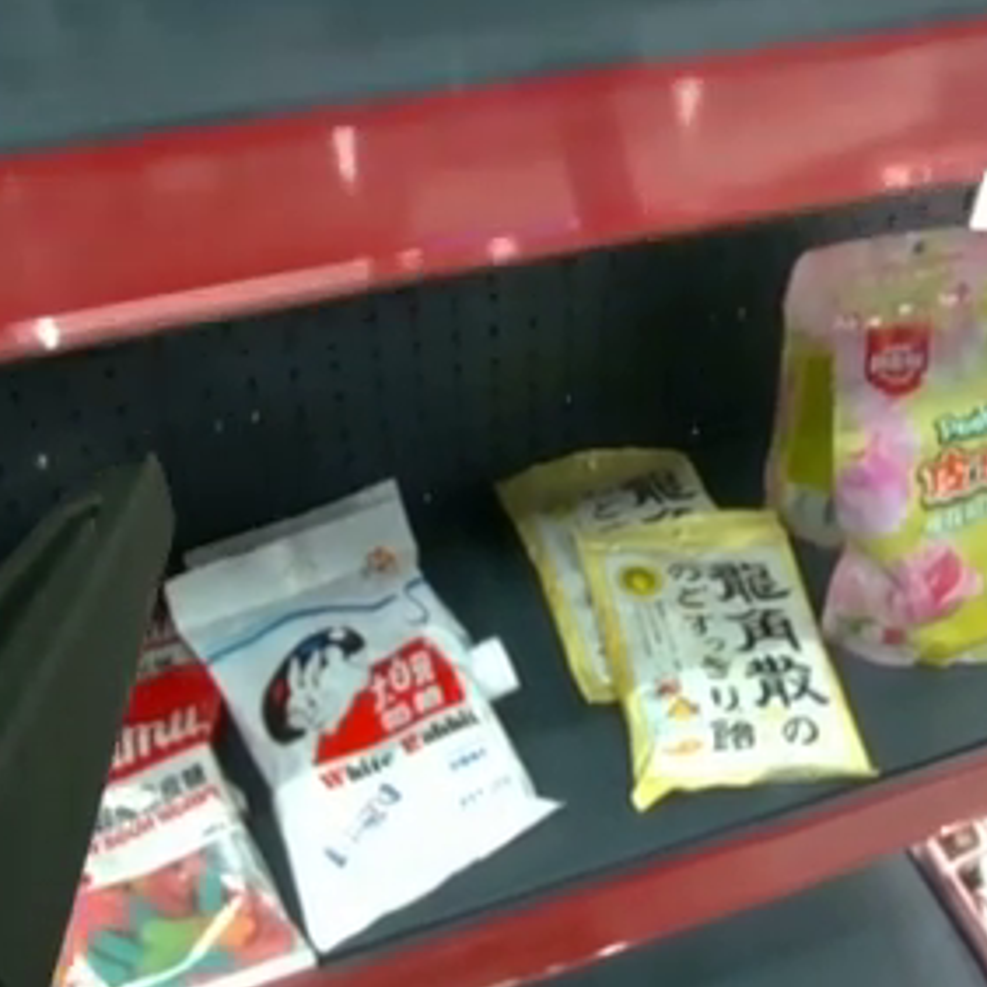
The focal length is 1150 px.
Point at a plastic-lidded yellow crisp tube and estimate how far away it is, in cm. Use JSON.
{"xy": [733, 701], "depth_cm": 63.1}
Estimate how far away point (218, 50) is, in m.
0.277
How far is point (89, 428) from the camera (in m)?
0.642
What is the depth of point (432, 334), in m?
0.681
